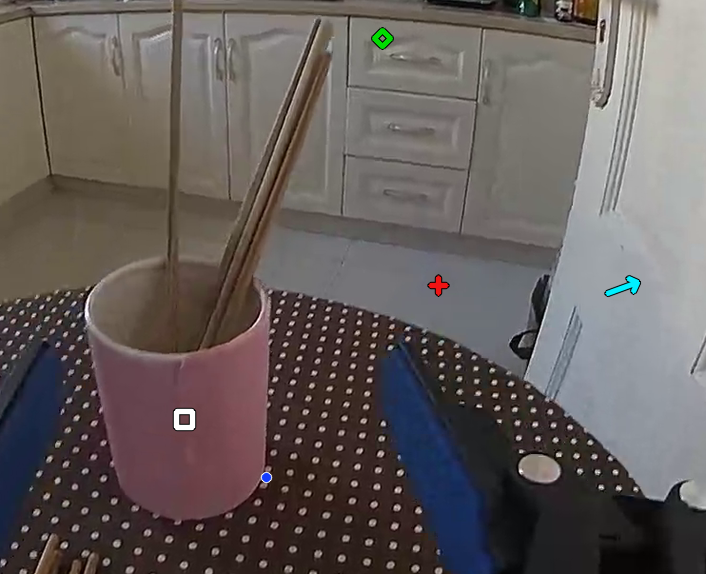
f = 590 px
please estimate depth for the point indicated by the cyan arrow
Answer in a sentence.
I'd say 599 mm.
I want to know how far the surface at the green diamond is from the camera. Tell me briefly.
1610 mm or so.
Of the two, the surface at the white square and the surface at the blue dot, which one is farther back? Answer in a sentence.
The surface at the blue dot is the farther one.
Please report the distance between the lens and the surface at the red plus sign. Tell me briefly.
Looks like 1746 mm.
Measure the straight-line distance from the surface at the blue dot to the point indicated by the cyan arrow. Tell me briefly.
Straight line: 479 mm.
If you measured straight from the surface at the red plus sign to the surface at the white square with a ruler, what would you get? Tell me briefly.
Roughly 1556 mm in a straight line.
